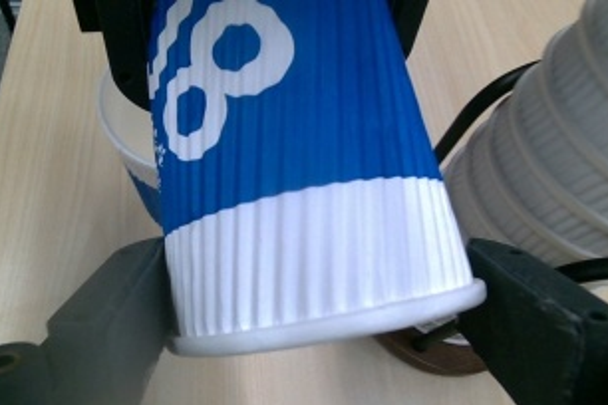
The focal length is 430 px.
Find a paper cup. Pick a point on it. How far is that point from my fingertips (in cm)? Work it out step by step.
Where the fingertips would meet: pixel (309, 262), depth ≈ 11.2 cm
Paper cup: pixel (314, 247), depth ≈ 7.5 cm
Ahead = object depth − fingertip depth = 7.5 − 11.2 = -3.7 cm
Right of the fingertips ≈ -0.2 cm
Down from the fingertips ≈ -0.5 cm
Distance = √(ahead² + right² + down²) = √((-3.7)² + (-0.2)² + (-0.5)²) = 3.7 cm
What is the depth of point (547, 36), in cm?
38.1
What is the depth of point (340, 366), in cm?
23.1
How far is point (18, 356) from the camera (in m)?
0.066
